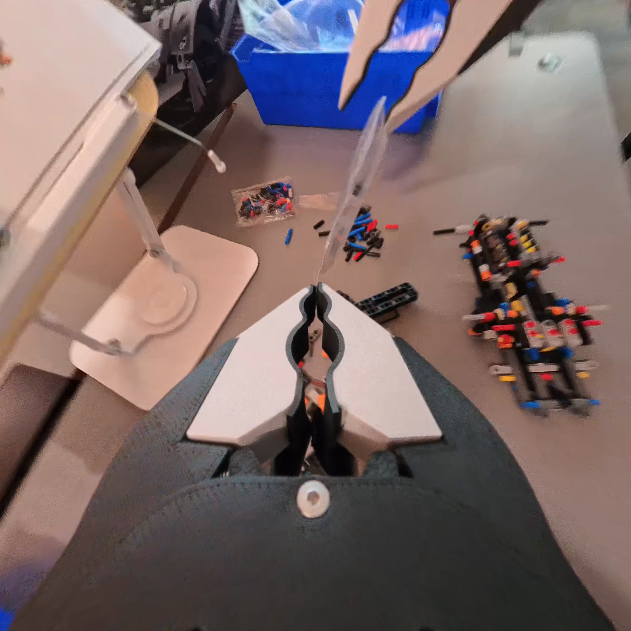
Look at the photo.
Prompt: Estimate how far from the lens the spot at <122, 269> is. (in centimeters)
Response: The spot at <122, 269> appears at a camera distance of 38 cm.

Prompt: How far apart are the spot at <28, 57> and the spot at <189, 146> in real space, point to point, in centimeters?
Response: The vector from the spot at <28, 57> to the spot at <189, 146> has a length of 32 cm.

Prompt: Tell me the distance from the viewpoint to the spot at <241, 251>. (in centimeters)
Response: The range from the camera to the spot at <241, 251> is 35 cm.

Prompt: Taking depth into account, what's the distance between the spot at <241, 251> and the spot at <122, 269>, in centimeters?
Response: The spot at <241, 251> and the spot at <122, 269> sit about 18 cm from each other.

